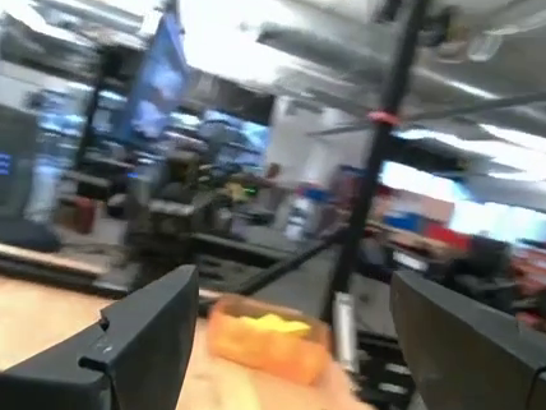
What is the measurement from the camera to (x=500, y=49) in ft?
13.176

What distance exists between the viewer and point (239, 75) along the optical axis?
5.207m

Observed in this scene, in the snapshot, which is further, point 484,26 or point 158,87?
point 484,26

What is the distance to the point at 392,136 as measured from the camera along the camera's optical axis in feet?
2.671

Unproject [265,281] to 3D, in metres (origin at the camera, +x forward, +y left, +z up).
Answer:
(0.808, 0.014, -0.151)

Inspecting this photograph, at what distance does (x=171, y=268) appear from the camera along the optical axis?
762 mm

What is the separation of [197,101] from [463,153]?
11.167 ft

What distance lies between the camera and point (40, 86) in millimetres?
4426

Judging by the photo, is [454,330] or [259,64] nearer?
[454,330]

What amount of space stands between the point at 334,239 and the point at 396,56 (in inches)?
14.64

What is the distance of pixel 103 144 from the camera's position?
4.276 feet

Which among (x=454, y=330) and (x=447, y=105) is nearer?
(x=454, y=330)

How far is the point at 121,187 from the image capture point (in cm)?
58.8

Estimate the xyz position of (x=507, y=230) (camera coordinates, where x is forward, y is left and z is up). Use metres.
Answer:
(4.800, -2.702, -0.298)

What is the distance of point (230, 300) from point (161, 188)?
24.0 cm

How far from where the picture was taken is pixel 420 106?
5.113m

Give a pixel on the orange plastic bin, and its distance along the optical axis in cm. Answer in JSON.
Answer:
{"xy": [273, 351], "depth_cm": 61.1}

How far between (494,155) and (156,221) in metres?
5.415
